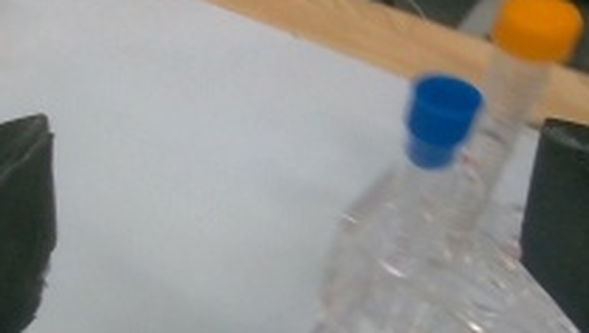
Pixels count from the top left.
1. What's the difference between how far the surface at (460, 229) is and how far the blue-capped tube located at (441, 119) is from the camera? I need it in cm. Roughly is fine. Tell me briefly.
That's about 4 centimetres.
2. What's the difference between how far the surface at (74, 29) is and how far the surface at (288, 241) is from the camera? I need it in cm. Roughly is fine. Tell me briefly.
That's about 9 centimetres.
3. What's the difference between how far the surface at (395, 103) is and how far the surface at (145, 201) is from the camera? I need it in cm. Roughly is fine. Tell me briefly.
That's about 6 centimetres.
4. What's the camera depth reading for the surface at (100, 150)? I need it in cm. Roughly is fine. Tell me briefly.
I'd estimate 28 centimetres.
